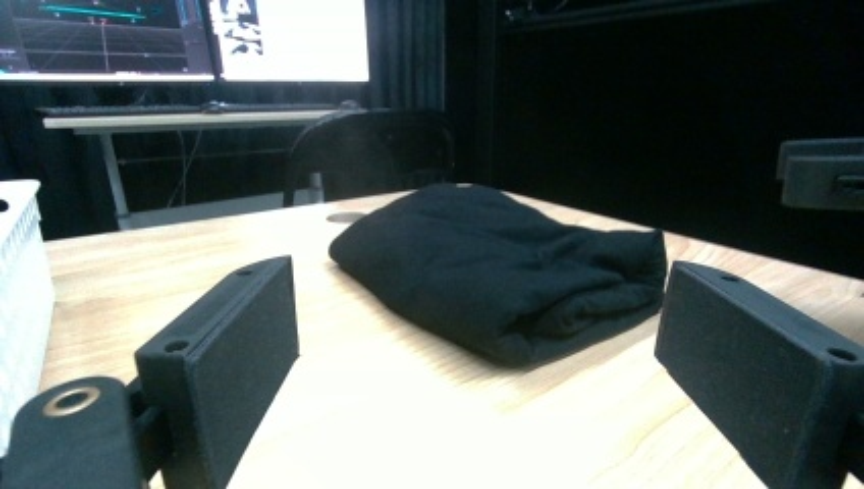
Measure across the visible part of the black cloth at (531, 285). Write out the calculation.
True size: about 23.0 cm
Edges: (339, 236), (649, 315)
Size in the image = sqrt((649 - 339)^2 + (315 - 236)^2) = 320 px
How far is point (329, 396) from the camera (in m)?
0.21
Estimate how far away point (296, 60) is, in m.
1.80
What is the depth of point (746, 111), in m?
0.94
